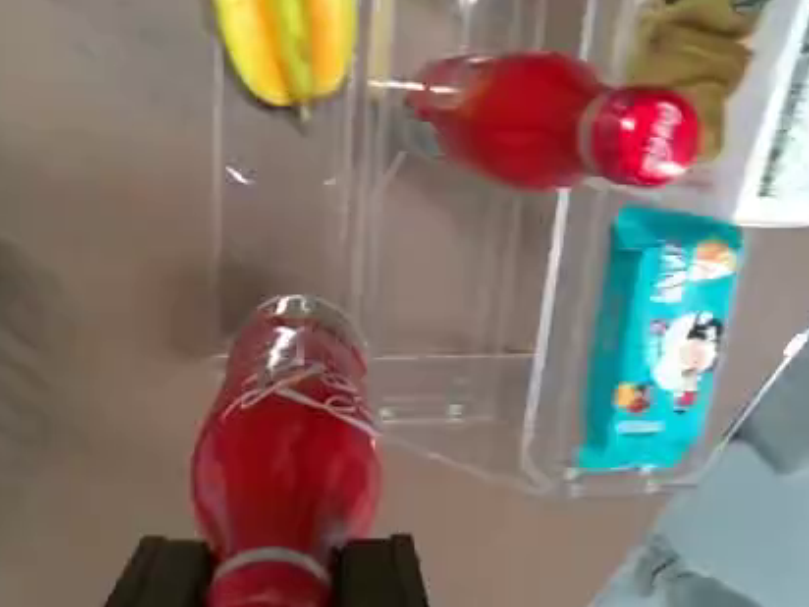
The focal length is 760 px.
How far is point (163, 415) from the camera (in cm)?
48.9
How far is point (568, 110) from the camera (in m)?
0.240
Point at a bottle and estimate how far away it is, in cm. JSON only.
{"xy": [531, 120], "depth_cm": 25.6}
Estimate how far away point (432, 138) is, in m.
0.339
